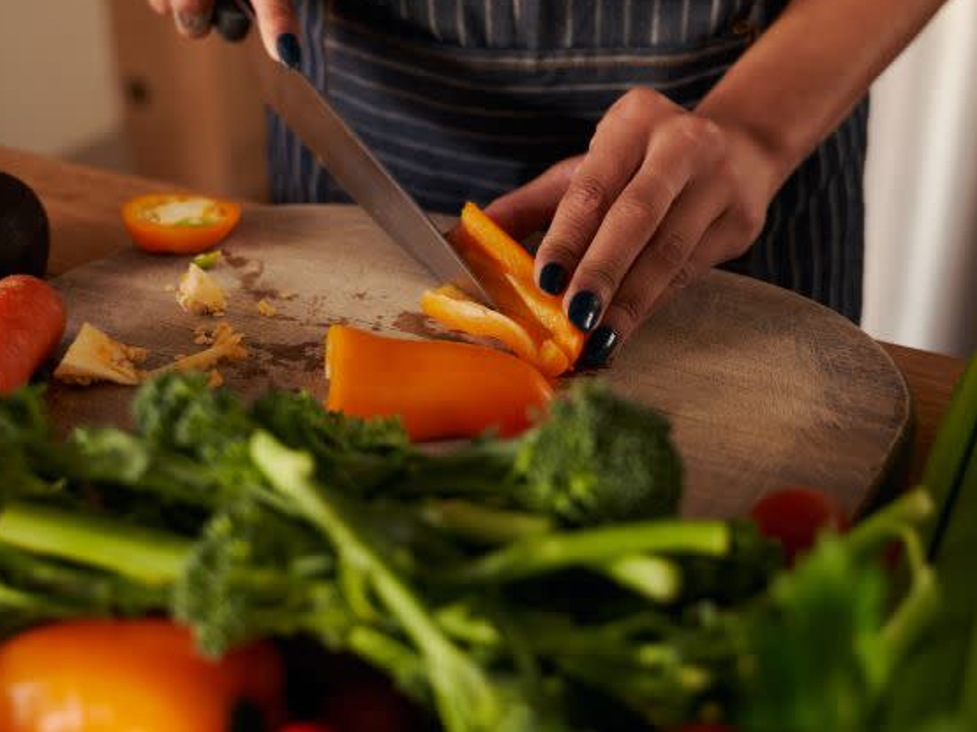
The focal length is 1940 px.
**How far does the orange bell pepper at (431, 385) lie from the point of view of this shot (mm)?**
734 millimetres

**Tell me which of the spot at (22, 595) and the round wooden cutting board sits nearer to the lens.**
the spot at (22, 595)

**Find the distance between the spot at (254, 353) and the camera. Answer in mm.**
796 millimetres

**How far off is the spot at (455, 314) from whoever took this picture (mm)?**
805 millimetres

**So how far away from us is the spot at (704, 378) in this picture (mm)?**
777 millimetres

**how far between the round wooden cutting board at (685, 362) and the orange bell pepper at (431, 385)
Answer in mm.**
115 millimetres

